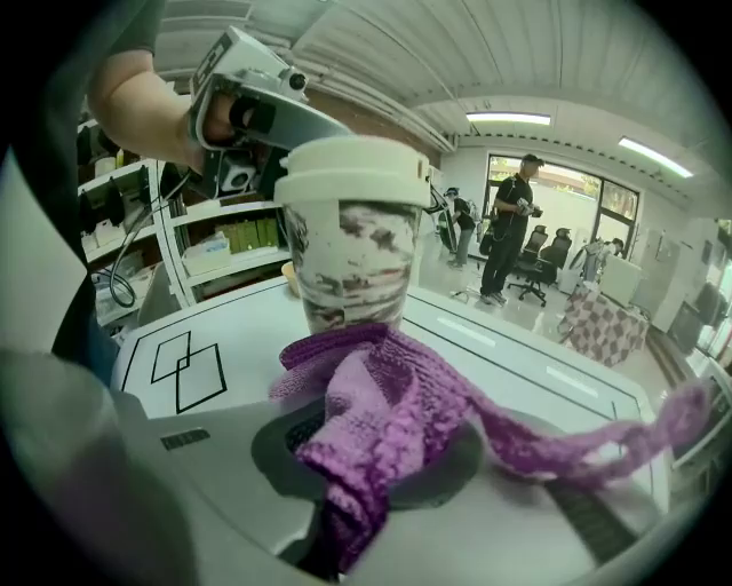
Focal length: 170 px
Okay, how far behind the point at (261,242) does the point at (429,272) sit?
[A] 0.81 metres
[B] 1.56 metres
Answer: [B]
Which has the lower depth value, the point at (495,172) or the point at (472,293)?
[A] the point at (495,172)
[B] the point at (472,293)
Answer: [B]
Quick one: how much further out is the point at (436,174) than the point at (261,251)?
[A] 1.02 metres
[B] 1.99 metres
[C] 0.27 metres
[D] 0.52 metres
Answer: [B]
